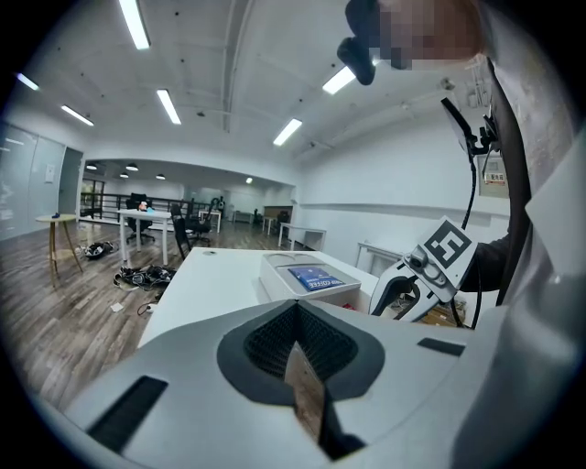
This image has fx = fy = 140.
1. How far is point 377,194 from me, looking through this camera? No need to be exact.
roughly 2.3 metres
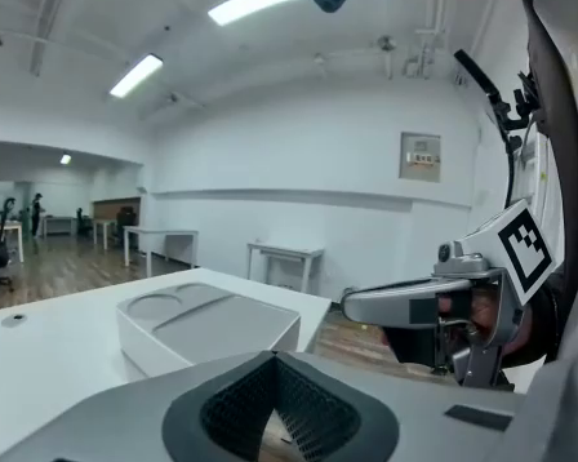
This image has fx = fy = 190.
2. How far is point 96,208 from me, looking through this camera? No need to be exact.
roughly 3.6 metres
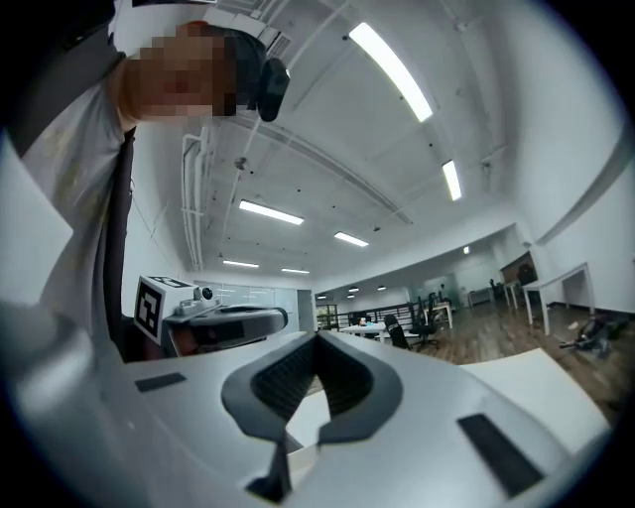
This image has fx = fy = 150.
3. How far is point 365,260 from me, looking through this camera? No need to be exact.
roughly 5.2 metres
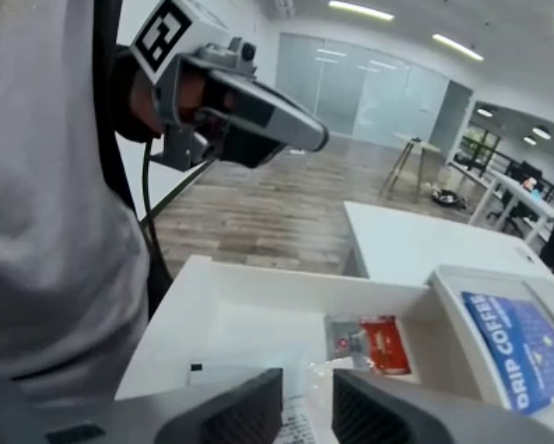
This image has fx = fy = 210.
4. How far is point 350,101 from me, looking through this camera? No need to be exact.
roughly 4.6 metres
